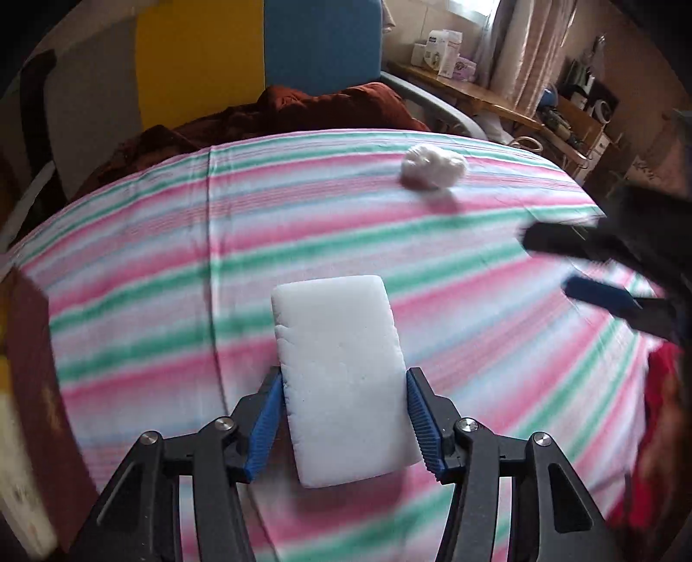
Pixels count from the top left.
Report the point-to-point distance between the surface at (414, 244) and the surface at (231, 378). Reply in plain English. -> Straight-line distance, the surface at (414, 244) to the surface at (231, 378): 0.163 metres.
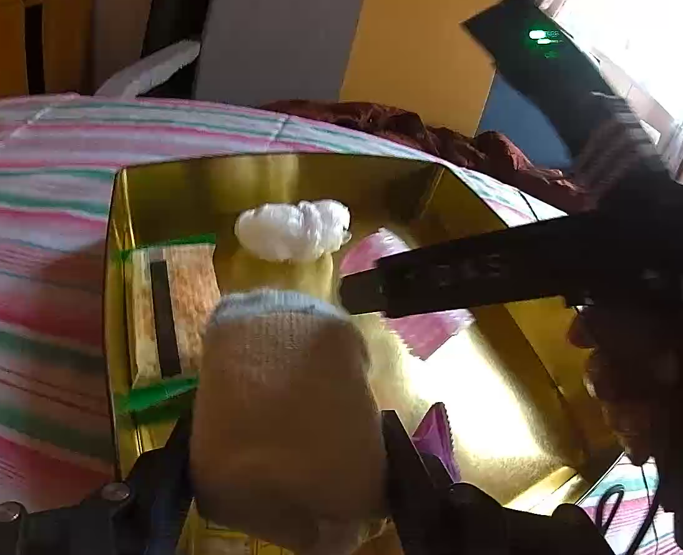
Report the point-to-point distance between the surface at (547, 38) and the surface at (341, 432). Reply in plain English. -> Straight-line distance, the surface at (547, 38) to the surface at (341, 432): 0.128 metres.
